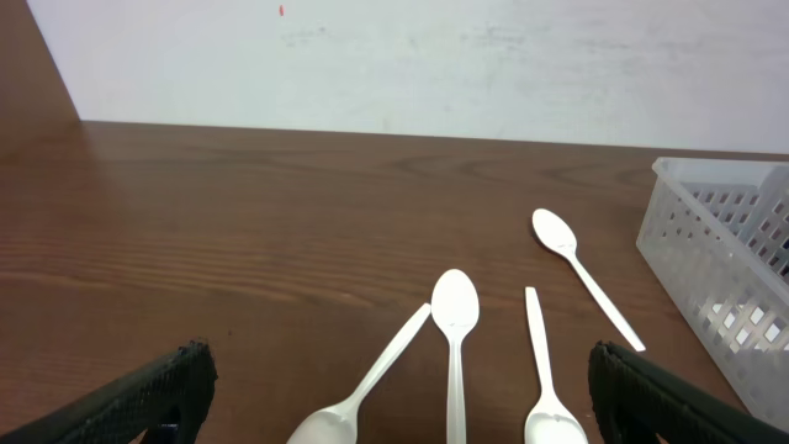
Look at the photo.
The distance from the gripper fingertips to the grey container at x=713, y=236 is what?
28.9 centimeters.
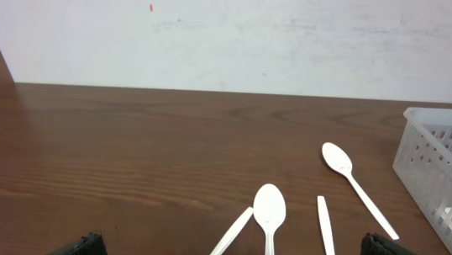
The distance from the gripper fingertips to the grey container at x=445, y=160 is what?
28.8 centimeters.
